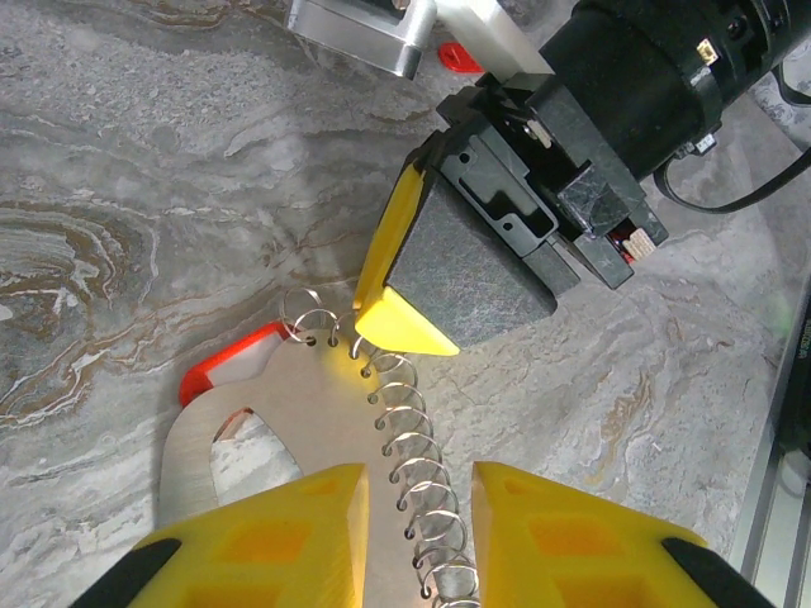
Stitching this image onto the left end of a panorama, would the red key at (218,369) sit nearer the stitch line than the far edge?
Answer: no
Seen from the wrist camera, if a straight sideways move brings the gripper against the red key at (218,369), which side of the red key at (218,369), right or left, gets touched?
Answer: right
